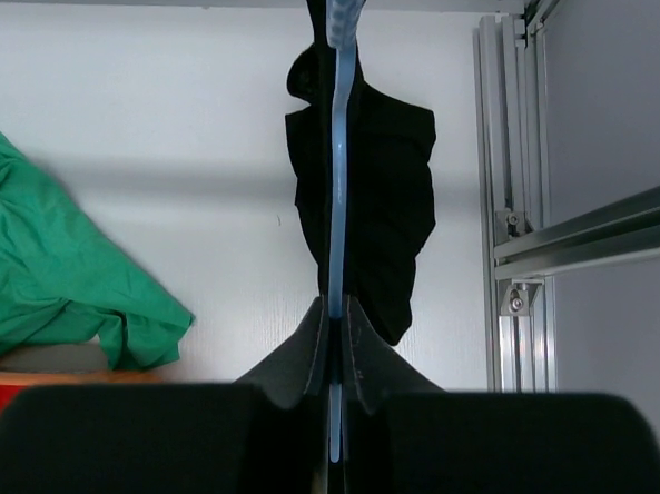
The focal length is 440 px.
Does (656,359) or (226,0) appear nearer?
(656,359)

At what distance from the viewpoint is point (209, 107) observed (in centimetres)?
56.3

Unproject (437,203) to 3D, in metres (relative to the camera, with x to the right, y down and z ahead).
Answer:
(0.135, -0.055, 0.541)

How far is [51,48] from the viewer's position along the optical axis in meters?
0.579

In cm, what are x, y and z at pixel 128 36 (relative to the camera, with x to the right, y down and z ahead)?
(-26.6, -27.9, 58.0)

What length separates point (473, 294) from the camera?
52.2 centimetres

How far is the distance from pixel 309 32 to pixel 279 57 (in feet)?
0.173

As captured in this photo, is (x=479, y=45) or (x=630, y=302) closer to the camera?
(x=630, y=302)

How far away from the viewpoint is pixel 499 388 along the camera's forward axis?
48.0 centimetres

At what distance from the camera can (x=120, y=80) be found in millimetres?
571

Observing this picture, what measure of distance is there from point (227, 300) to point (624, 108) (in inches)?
18.69

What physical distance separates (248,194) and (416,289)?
239 millimetres

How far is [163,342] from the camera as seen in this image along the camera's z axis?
502mm

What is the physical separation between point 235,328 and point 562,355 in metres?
0.389

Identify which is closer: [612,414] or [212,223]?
[612,414]

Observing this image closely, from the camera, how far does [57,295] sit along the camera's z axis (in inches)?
18.98

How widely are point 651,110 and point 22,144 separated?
2.315ft

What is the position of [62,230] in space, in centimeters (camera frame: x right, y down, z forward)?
(-30.4, -1.8, 49.8)

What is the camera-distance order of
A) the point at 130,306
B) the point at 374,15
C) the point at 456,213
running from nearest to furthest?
the point at 130,306 < the point at 456,213 < the point at 374,15

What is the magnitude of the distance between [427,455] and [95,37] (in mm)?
699

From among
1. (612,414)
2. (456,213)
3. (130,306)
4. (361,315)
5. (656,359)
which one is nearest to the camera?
(612,414)

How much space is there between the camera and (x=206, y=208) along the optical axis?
543 millimetres

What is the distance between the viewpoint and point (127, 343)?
1.627 ft
